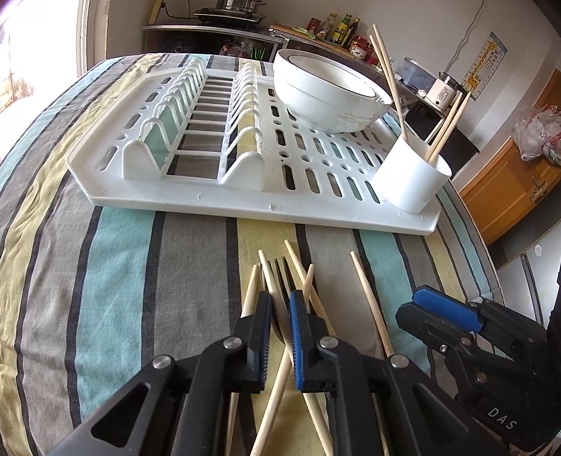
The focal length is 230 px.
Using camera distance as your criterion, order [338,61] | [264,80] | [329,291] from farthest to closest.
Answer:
1. [338,61]
2. [264,80]
3. [329,291]

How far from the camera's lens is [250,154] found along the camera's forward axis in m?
0.15

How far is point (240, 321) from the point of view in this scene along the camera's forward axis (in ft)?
0.31

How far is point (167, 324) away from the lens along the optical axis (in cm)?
10.8

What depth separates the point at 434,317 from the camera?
10.6 cm

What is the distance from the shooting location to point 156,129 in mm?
179

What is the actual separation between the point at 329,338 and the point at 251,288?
2.56 inches

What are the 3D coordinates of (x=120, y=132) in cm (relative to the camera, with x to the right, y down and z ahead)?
(-15.2, -9.3, 16.7)

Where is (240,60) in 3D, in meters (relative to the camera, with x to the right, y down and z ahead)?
(-0.080, -0.340, 0.372)

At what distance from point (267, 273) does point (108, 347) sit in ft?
0.35

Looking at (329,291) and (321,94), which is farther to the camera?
(321,94)

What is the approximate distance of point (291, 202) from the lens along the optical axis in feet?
0.57

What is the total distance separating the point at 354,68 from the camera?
1.19 meters

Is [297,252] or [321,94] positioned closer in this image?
[297,252]

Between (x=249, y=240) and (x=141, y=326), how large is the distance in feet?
0.29

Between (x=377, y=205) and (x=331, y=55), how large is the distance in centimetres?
140.3

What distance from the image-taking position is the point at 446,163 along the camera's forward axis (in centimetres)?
19.8

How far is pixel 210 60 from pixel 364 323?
477mm

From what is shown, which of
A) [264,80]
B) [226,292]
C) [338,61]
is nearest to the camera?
[226,292]

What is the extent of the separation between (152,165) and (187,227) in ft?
0.17

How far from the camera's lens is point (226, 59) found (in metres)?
0.36

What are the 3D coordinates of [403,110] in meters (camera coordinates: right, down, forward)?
(0.849, -0.824, 1.286)
